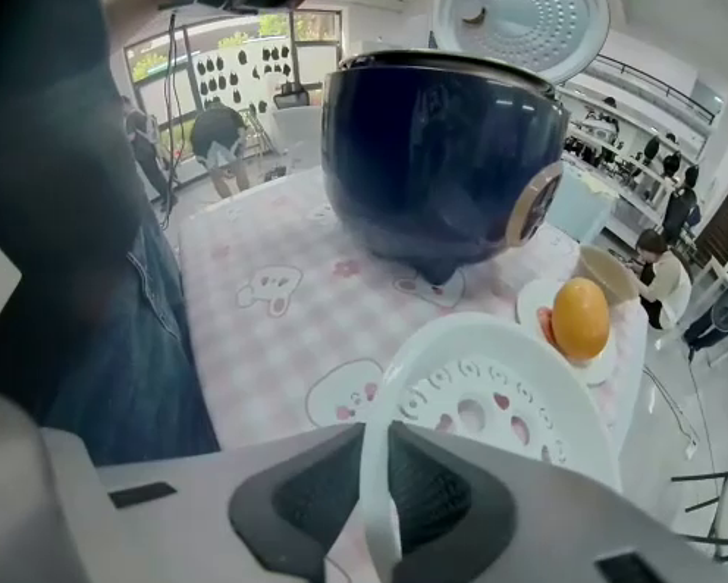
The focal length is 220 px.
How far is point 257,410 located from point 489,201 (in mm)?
279

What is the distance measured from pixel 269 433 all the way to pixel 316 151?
69.24 inches

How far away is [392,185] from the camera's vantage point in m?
0.187

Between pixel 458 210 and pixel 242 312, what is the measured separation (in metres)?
0.261

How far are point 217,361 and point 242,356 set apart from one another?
0.031 m

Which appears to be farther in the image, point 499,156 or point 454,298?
point 454,298

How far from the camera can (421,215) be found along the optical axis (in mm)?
194

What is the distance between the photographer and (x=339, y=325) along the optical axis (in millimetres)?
239

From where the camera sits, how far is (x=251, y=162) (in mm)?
3383

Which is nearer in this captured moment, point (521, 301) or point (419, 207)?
point (419, 207)

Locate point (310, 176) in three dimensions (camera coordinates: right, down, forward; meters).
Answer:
(-0.138, -0.292, 0.538)

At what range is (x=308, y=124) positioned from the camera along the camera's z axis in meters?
1.295

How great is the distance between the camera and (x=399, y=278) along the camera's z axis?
11.17 inches

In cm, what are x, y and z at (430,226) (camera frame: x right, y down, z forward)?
(6.1, -6.1, 20.0)

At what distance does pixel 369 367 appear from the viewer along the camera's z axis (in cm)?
20.5

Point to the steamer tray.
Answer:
(501, 384)

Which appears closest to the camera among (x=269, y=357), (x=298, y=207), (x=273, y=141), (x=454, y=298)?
(x=269, y=357)

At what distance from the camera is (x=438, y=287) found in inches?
10.68
